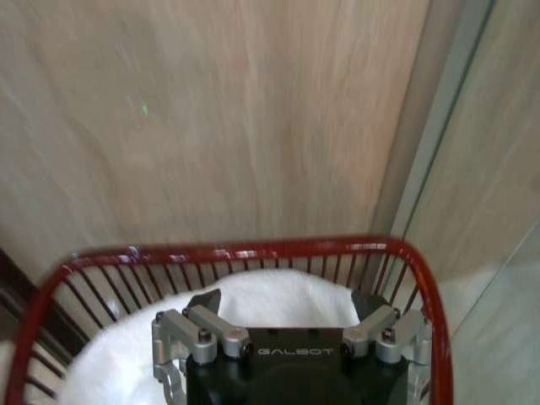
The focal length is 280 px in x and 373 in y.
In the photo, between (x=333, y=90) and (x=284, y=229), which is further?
(x=284, y=229)

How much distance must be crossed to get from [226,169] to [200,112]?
0.202ft

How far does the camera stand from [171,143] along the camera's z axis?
30.2cm

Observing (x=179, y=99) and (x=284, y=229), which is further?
(x=284, y=229)

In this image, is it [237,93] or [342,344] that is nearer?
[342,344]

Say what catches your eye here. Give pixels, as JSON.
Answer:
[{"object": "towel", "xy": [126, 358]}]

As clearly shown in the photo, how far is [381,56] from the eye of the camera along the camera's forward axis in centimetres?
28.6

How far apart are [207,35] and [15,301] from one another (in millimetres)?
371

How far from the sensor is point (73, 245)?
0.357m

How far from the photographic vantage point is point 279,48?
0.266m

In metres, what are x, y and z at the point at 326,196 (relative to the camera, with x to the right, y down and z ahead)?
(0.073, -0.010, 0.377)

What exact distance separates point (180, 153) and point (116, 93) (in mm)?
75

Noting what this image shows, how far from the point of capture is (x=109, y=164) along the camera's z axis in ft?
0.992

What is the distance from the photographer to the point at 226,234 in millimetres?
386

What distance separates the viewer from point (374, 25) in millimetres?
268

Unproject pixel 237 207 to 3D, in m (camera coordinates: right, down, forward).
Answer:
(-0.047, 0.002, 0.363)

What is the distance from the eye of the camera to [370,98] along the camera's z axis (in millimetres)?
309
